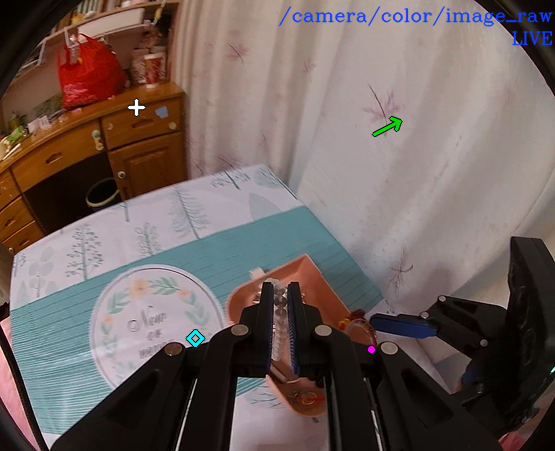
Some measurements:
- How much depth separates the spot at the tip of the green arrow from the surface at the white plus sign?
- Depth difference is 35.9 cm.
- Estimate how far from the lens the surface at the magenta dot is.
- Depth: 6.6 cm.
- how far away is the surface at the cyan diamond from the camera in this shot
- It's about 22.6 cm away.
